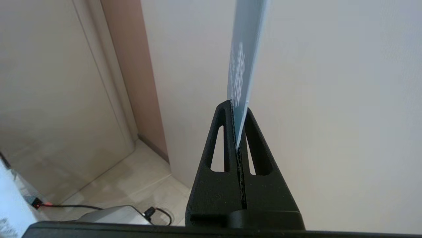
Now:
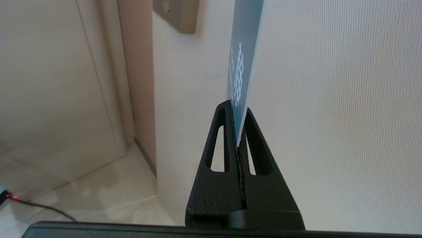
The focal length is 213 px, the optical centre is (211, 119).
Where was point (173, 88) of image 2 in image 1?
[163, 37]
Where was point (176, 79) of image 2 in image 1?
[164, 27]
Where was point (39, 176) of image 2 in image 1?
[64, 176]
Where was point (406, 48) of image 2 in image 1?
out of view
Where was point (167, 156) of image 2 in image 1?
[171, 112]
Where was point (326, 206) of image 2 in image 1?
[272, 42]
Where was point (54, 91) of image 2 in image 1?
[67, 89]
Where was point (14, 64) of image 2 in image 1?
[35, 66]
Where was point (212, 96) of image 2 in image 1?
[190, 20]
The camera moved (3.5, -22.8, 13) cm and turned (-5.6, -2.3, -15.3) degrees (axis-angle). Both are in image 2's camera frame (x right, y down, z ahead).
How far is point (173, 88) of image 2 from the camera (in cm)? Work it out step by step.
Match in image 1: (163, 37)
Lens distortion: small
Corrected for the turn = (163, 37) rotated by (5.6, 2.3, 15.3) degrees = (197, 4)
Shift in y = 4 - 88 = -84 px
Pixels from centre = 4 - 119 = -115 px
Depth = (focal length * move down - pixels from centre * move ahead) / shift = (213 * (-22.8) - (-115) * 13) / (-84) = (-4856.4 - (-1495)) / (-84) = -3361.4 / (-84) = 40.0 cm
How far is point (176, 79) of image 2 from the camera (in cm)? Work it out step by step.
Match in image 1: (164, 27)
Lens distortion: small
Corrected for the turn = (164, 27) rotated by (5.6, 2.3, 15.3) degrees = (200, -7)
Shift in y = -7 - 79 = -86 px
Pixels from centre = -7 - 119 = -126 px
Depth = (focal length * move down - pixels from centre * move ahead) / shift = (213 * (-22.8) - (-126) * 13) / (-86) = (-4856.4 - (-1638)) / (-86) = -3218.4 / (-86) = 37.4 cm
